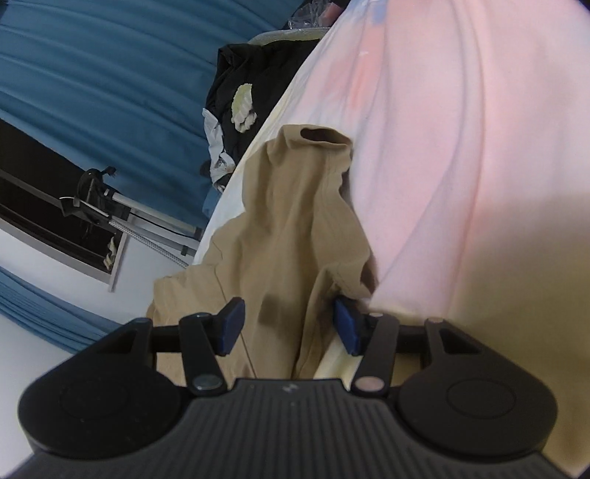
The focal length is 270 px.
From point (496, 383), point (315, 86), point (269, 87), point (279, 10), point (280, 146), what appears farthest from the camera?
point (279, 10)

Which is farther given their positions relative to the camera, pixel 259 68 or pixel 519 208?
pixel 259 68

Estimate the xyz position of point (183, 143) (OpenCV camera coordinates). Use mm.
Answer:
(-515, -458, 1209)

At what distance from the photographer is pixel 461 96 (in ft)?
0.368

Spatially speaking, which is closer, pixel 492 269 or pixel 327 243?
pixel 492 269

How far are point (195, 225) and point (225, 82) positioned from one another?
0.601 meters

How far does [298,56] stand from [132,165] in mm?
908

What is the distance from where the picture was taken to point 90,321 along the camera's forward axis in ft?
4.686

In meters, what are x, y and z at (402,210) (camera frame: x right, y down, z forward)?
(0.057, -0.014, 0.129)

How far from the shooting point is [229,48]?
785mm

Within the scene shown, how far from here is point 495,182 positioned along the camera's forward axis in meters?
0.091

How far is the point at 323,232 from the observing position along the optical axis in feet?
0.517

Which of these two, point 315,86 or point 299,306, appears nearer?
point 299,306

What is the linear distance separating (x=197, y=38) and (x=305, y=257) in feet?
4.387

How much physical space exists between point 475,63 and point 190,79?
1.299m

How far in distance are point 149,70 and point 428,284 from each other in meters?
1.394

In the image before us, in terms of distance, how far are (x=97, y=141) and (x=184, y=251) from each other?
2.324 feet

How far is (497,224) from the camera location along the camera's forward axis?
0.087 metres

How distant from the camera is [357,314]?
101mm

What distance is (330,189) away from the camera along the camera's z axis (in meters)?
0.164

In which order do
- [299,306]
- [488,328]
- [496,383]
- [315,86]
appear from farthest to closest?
[315,86] > [299,306] > [488,328] > [496,383]

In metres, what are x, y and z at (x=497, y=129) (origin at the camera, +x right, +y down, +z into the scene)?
(0.096, -0.050, 0.093)

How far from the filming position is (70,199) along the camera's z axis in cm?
84.7
